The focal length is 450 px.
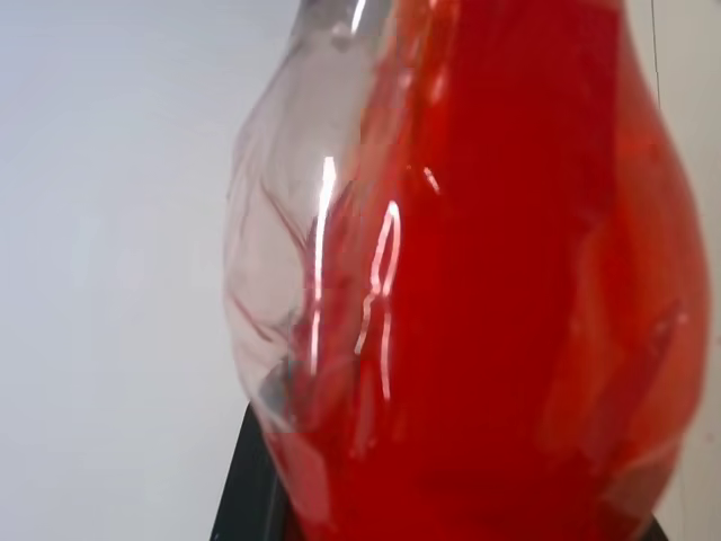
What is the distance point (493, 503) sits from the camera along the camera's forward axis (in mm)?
55

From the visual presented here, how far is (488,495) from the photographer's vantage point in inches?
2.20

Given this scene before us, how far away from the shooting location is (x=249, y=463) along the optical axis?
6.1 centimetres

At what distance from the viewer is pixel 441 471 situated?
5.9cm

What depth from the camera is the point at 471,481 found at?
0.058 m

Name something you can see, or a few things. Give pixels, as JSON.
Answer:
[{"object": "red-orange drink", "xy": [496, 282]}]
